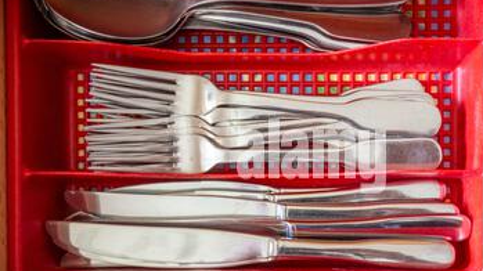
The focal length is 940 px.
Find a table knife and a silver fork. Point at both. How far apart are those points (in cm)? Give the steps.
Table knife: pixel (235, 246), depth ≈ 52.1 cm
Silver fork: pixel (212, 156), depth ≈ 53.2 cm
Gap in the image plane ≈ 5.2 cm
Depth gap = 53.2 - 52.1 = 1.1 cm
Straight-line distance = √(gap in the image plane² + depth gap²) = √(5.2² + 1.1²) = 5.3 cm
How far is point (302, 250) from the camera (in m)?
0.524
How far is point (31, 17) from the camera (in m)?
0.526
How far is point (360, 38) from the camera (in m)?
0.543
